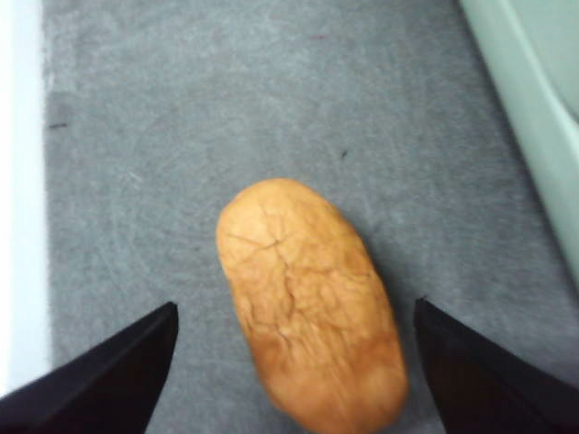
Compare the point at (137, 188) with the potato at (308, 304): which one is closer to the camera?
The potato at (308, 304).
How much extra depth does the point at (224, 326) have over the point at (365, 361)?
50 mm.
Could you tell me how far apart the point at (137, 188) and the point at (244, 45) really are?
92 mm.
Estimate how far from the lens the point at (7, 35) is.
230 mm.
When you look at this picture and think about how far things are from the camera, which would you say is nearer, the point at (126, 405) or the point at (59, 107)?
The point at (126, 405).
